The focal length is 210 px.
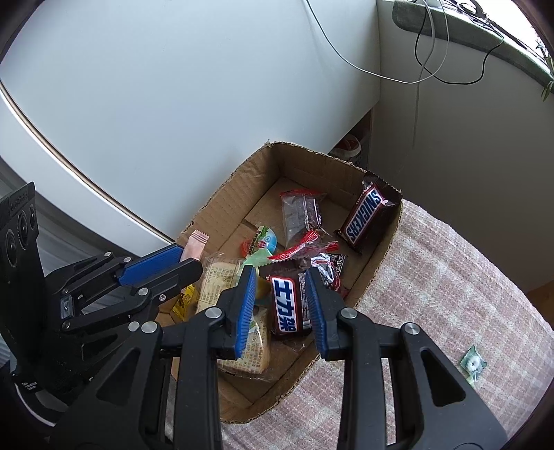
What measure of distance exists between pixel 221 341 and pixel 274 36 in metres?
0.31

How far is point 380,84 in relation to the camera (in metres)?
0.46

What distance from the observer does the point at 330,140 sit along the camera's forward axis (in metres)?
0.44

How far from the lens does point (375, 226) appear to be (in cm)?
18.2

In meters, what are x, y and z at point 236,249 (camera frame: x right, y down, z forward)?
(-0.050, 0.037, 0.251)

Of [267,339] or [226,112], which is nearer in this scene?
[267,339]

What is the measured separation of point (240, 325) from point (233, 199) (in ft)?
0.61

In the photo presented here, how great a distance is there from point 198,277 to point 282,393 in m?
0.11

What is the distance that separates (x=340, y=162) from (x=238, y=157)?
0.486ft

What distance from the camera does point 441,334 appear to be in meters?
0.15

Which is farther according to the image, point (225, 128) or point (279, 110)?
point (279, 110)

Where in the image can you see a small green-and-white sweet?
(473,363)

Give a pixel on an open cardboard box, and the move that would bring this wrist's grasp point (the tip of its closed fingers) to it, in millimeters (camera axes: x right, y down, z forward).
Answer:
(222,208), offset (-65, -48, 106)

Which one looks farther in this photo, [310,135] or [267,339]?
[310,135]

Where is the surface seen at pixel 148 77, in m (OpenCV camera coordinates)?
(-0.122, -0.132, 0.139)

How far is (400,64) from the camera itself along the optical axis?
0.35 m

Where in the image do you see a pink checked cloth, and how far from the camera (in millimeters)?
(433,294), 168 millimeters

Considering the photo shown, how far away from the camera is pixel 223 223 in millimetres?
246

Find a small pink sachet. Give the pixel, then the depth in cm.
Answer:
(196, 246), 15.1 cm

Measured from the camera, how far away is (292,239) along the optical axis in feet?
0.69

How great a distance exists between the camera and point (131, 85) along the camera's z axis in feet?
0.43
